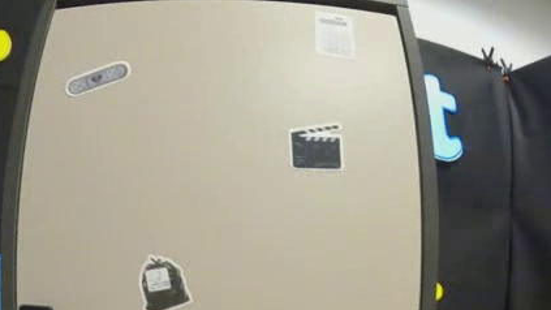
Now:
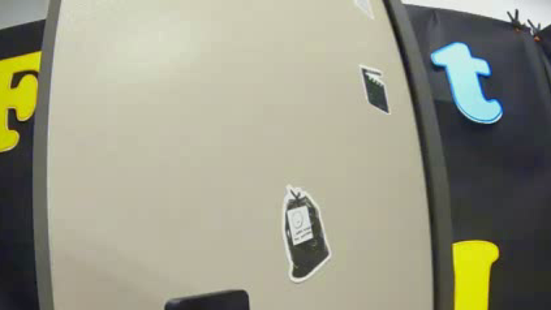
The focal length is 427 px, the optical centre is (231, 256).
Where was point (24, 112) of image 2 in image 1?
out of view
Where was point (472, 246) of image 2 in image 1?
hidden
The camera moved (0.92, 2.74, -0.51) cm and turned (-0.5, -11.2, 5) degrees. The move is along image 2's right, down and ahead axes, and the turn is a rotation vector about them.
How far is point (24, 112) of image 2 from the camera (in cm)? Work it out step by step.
In image 1: out of view, so can't triangulate
Estimated depth ≈ 84.4 cm
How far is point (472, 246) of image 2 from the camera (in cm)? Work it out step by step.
In image 1: hidden, so can't triangulate
Estimated depth ≈ 84.9 cm
